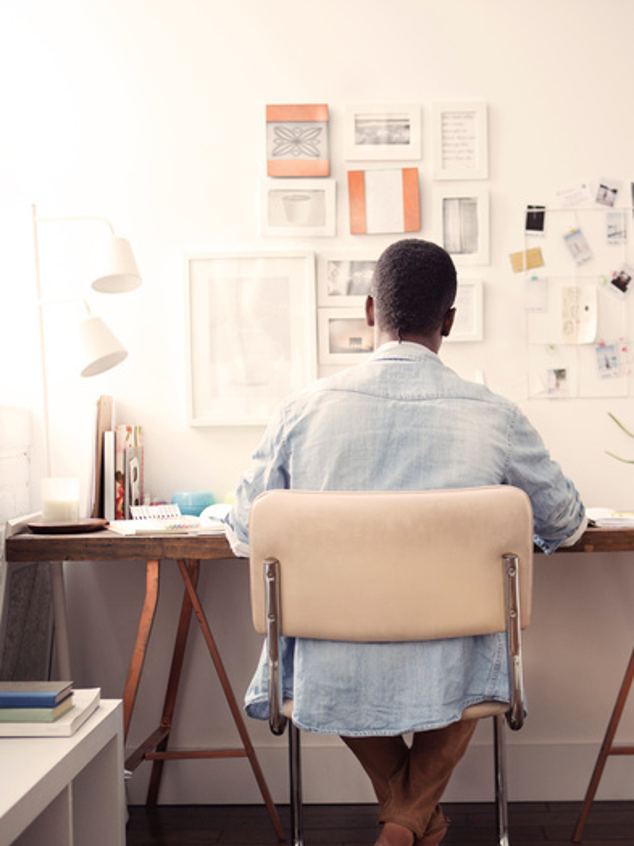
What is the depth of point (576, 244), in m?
2.627
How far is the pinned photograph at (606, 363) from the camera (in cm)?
264.1
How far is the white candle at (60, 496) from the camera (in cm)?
236.2
